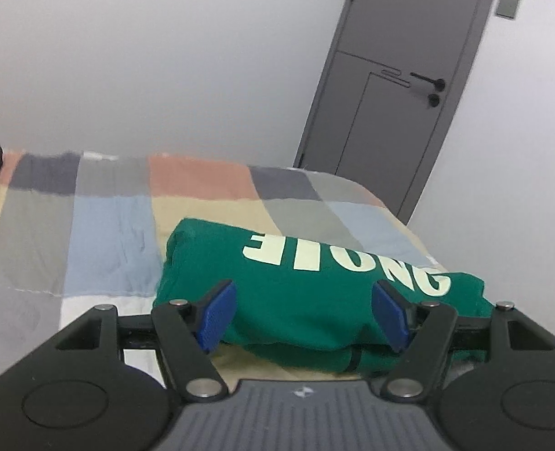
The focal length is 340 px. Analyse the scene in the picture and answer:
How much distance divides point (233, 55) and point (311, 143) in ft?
2.087

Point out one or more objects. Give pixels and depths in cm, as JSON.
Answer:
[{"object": "folded green sweatshirt", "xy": [306, 285], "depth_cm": 40.3}, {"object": "bed", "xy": [101, 231], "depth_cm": 51.6}]

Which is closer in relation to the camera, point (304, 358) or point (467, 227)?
point (304, 358)

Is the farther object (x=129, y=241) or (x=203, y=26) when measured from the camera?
(x=203, y=26)

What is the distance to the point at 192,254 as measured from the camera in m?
0.400

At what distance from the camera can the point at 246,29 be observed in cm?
145.9

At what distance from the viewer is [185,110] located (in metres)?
1.595

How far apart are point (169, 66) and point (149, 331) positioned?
1624mm

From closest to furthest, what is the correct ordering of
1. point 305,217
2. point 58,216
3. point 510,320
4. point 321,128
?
1. point 510,320
2. point 58,216
3. point 305,217
4. point 321,128

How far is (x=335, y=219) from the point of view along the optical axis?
0.717m

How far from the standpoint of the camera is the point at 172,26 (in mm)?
1333

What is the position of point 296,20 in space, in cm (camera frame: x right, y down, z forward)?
(7.9, -102.0, 150.5)

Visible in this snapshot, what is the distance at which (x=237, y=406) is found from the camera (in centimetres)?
5.8

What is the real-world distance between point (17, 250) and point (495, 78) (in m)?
1.319

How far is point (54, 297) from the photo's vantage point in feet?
1.292

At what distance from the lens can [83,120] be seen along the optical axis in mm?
1419

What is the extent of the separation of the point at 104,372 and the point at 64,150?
1.782 metres

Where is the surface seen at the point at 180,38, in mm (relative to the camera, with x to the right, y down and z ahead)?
(-466, -850, 1382)
